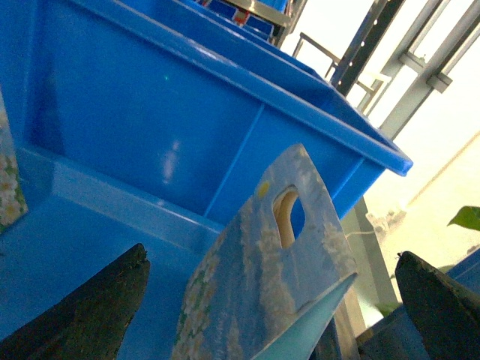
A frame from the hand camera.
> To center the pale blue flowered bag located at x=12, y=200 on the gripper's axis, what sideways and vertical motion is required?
The in-plane displacement from the gripper axis to the pale blue flowered bag located at x=12, y=200 amounts to 19.9 cm left and 6.0 cm down.
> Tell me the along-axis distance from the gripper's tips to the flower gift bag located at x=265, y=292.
Along where the gripper points, the separation between its tips and the flower gift bag located at x=265, y=292 is 2.0 cm.
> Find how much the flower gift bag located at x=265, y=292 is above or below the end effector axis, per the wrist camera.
To bring the jaws onto the flower gift bag located at x=265, y=292 vertically in the wrist view, the gripper should travel 4.1 cm down.
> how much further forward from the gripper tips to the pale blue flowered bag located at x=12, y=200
The remaining forward travel before the fingers are even with the pale blue flowered bag located at x=12, y=200 is 12.5 cm.
